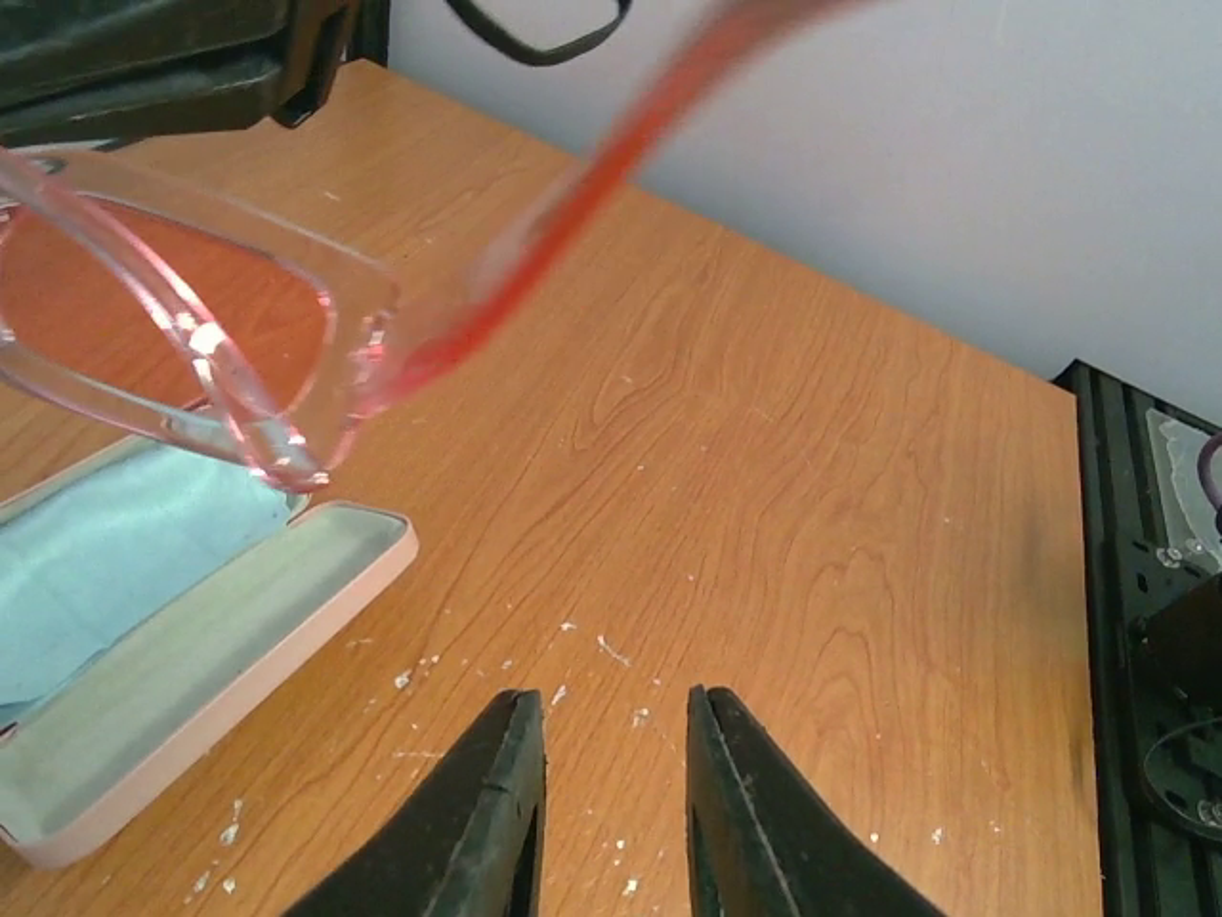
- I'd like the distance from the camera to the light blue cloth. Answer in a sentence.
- I'd say 292 millimeters.
